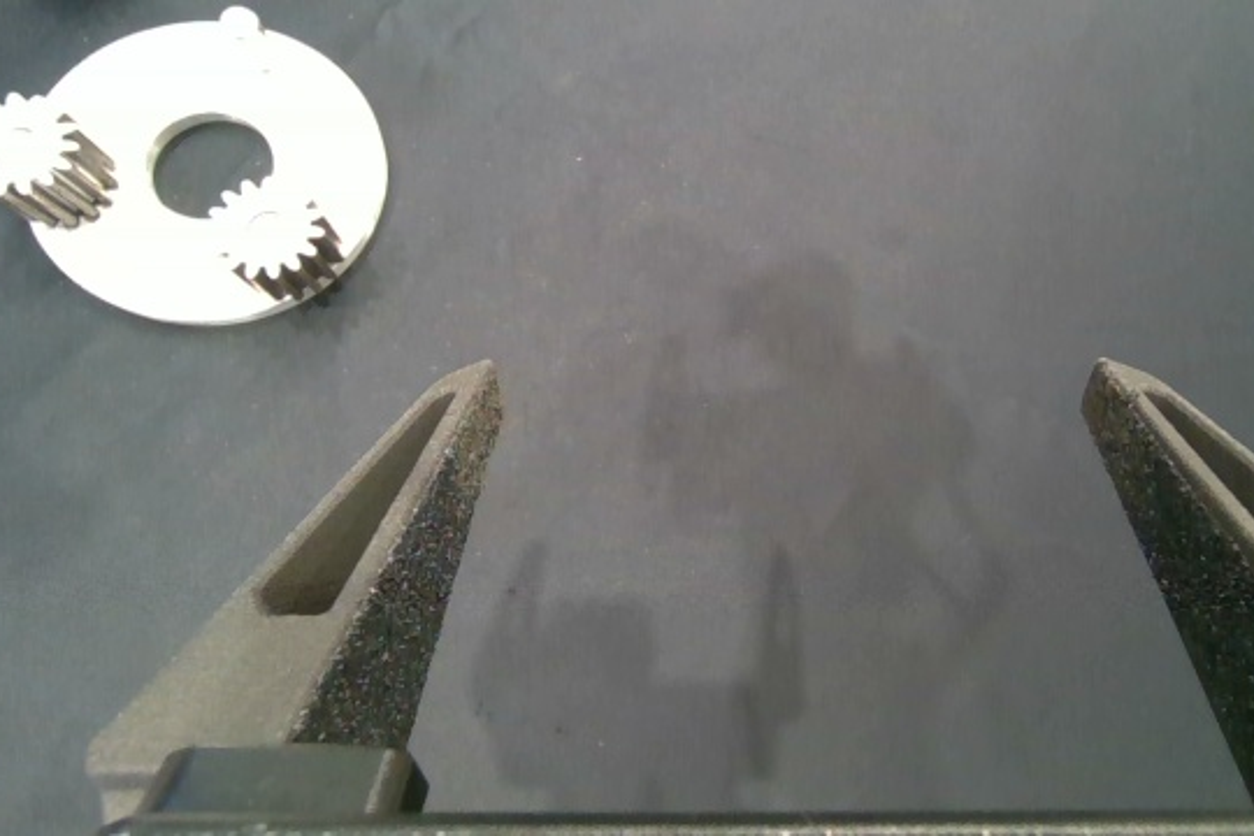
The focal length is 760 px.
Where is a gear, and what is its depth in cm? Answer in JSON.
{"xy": [40, 166], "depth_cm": 28.2}
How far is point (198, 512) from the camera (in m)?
0.29
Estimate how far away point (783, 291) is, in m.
0.35
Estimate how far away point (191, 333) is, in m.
0.31
